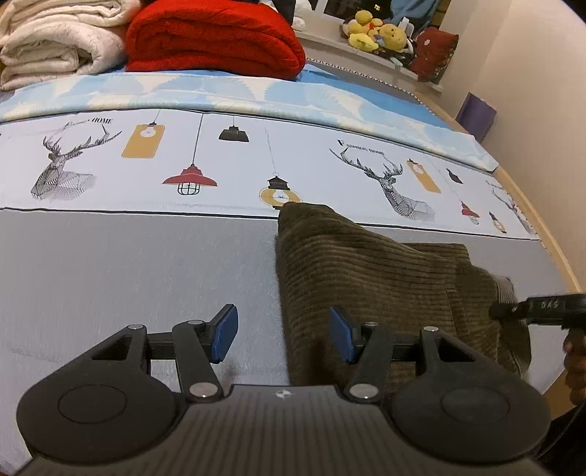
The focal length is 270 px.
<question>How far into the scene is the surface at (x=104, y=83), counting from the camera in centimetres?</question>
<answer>approx. 54.5 cm</answer>
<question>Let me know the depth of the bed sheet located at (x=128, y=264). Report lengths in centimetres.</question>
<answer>approx. 26.5 cm</answer>
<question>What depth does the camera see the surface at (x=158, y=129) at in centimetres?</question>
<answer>approx. 45.0 cm</answer>
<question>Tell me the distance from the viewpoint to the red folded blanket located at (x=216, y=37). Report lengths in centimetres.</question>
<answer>approx. 60.3 cm</answer>
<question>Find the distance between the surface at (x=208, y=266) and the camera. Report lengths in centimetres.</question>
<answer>approx. 29.2 cm</answer>
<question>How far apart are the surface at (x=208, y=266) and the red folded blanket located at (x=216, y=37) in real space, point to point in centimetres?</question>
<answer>approx. 70.6 cm</answer>
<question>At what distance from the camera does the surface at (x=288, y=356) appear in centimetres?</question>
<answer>approx. 24.4 cm</answer>
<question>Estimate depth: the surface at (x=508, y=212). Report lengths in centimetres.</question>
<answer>approx. 66.0 cm</answer>
